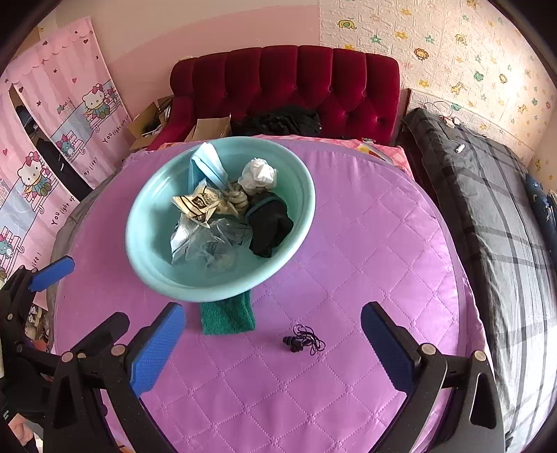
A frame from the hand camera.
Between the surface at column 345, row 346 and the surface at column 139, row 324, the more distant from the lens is the surface at column 139, row 324.
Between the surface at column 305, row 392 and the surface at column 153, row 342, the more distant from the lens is the surface at column 305, row 392.
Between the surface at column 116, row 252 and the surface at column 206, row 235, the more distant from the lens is the surface at column 116, row 252.
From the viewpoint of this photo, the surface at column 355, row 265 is 11.6 inches away.
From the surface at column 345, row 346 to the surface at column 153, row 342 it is 9.4 inches.
